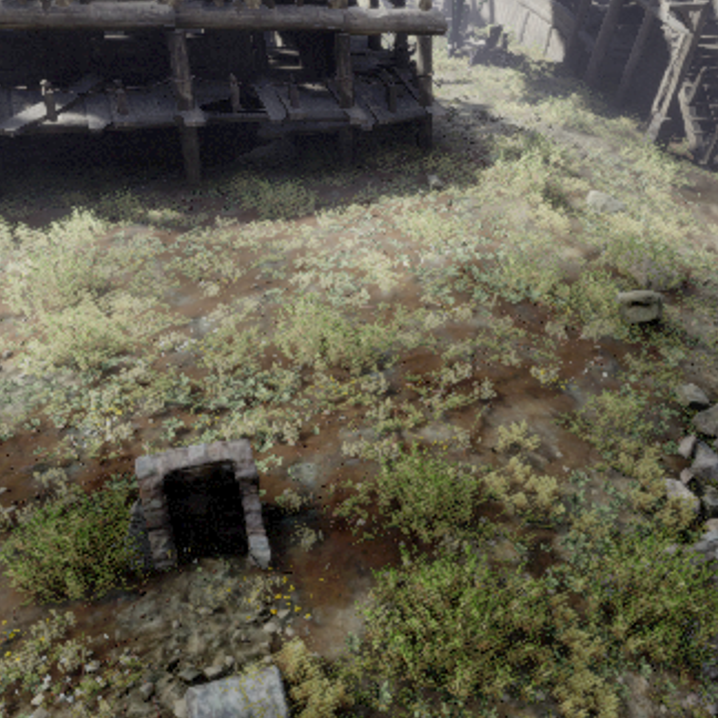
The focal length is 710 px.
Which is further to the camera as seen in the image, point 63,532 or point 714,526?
point 714,526

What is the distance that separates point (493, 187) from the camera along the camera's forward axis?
18852 mm

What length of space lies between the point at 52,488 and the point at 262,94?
13649mm

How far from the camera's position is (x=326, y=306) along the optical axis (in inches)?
550

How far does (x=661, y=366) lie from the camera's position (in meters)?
13.2

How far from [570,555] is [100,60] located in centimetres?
1761

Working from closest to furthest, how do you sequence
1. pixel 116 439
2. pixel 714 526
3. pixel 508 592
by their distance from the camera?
pixel 508 592 < pixel 714 526 < pixel 116 439

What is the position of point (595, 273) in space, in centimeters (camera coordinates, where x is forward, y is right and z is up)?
(1440, 494, 174)

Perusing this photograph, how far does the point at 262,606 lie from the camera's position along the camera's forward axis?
794 centimetres

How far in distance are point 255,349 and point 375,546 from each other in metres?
5.42

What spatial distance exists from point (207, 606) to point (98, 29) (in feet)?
47.7

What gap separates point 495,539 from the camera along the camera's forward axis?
8.93 meters

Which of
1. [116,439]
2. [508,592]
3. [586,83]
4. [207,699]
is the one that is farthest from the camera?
[586,83]

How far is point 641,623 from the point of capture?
7.96 meters

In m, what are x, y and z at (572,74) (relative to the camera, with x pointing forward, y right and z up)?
(30.92, 9.38, 12.17)

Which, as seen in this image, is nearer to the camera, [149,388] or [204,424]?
[204,424]

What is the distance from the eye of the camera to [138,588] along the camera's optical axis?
837 centimetres

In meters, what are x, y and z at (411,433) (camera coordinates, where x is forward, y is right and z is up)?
(10.65, 0.83, -1.16)

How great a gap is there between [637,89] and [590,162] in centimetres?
1222

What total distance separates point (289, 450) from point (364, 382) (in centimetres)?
193

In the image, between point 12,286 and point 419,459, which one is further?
point 12,286

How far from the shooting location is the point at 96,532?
27.4 ft

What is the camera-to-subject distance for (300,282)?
49.5ft
